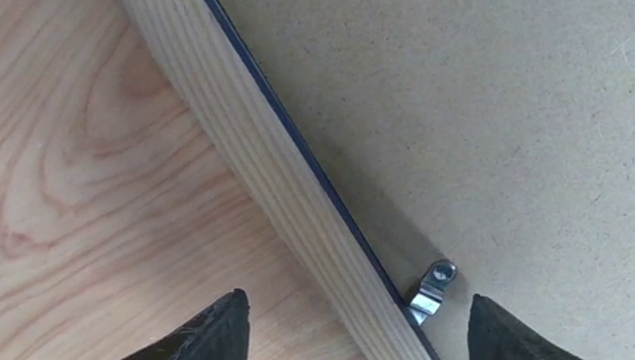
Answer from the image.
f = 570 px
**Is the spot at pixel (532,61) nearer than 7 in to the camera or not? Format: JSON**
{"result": true}

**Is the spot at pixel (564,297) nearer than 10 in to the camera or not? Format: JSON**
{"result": true}

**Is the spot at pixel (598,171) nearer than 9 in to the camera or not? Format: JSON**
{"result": true}

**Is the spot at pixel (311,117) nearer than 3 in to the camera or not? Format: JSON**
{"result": false}

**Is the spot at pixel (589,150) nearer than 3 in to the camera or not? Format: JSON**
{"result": false}

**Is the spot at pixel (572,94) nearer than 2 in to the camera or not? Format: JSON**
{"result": false}

